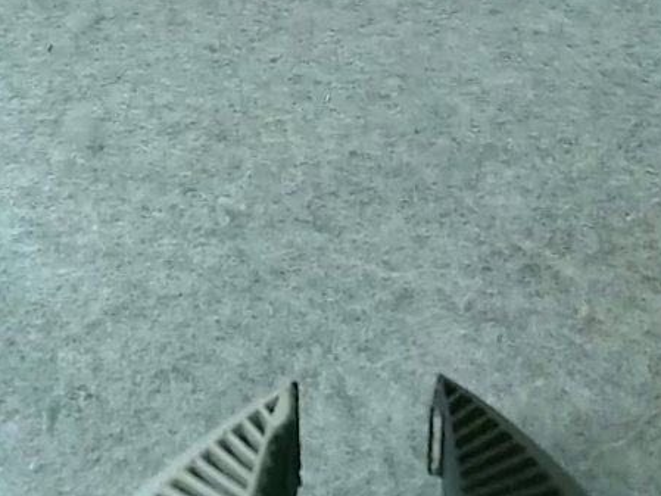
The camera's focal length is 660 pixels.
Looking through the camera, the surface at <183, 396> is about 21.9 cm away.
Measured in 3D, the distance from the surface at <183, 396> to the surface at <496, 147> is 16.2 cm.
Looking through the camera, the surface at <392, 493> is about 19.1 cm away.
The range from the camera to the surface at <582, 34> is 33.2 cm.
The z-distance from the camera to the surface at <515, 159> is 27.6 cm.
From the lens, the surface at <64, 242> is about 26.3 cm away.
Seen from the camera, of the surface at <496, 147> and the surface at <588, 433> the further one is the surface at <496, 147>.
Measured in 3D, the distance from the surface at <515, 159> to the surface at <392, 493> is 15.0 cm.
